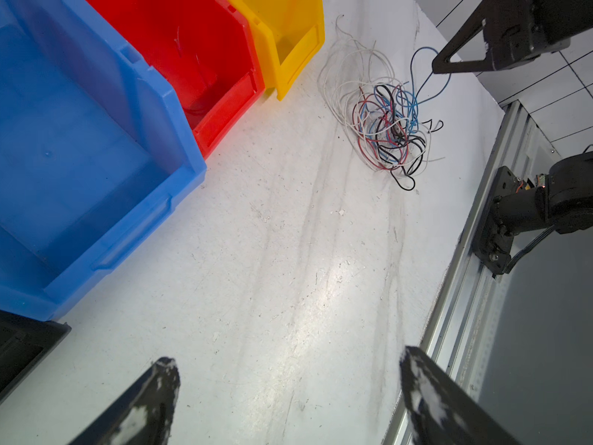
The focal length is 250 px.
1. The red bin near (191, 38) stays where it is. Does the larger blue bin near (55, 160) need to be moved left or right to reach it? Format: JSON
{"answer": "right"}
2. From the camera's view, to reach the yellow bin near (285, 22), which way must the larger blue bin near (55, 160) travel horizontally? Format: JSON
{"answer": "right"}
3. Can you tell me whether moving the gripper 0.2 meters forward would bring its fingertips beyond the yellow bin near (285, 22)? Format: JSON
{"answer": false}
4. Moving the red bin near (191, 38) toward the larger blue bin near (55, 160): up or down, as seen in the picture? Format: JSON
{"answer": "down"}
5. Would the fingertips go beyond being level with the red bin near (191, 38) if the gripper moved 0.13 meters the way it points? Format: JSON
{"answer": false}
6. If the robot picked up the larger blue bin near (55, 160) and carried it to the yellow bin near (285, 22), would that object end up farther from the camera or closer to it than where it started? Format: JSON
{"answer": "farther"}
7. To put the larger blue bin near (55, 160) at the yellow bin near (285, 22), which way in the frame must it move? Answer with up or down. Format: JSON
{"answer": "up"}
